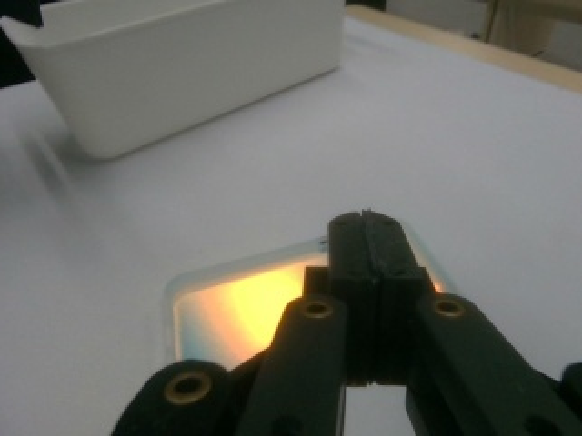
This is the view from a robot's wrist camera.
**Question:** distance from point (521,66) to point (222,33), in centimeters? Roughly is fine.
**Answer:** approx. 35 centimeters

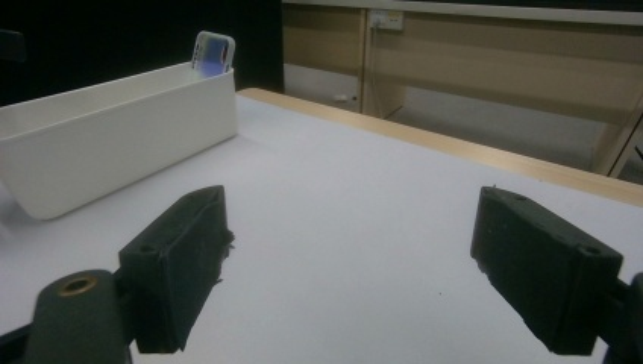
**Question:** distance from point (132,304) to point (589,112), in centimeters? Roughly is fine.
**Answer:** approx. 182 centimeters

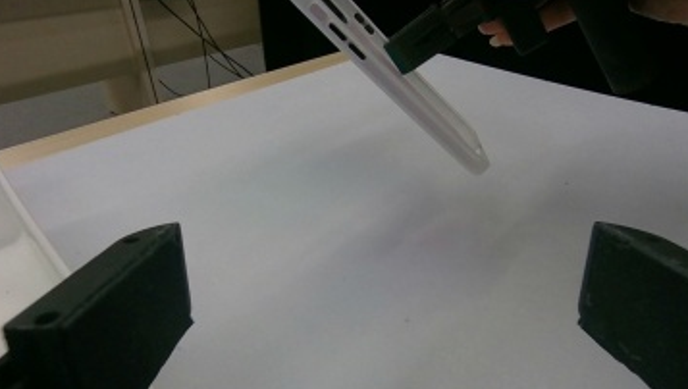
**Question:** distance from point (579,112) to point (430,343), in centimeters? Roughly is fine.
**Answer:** approx. 39 centimeters

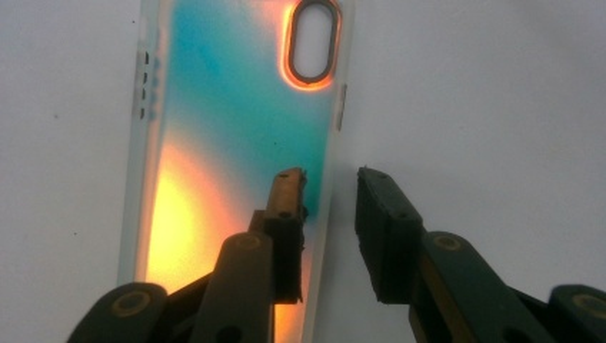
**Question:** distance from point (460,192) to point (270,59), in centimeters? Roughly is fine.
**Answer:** approx. 9 centimeters

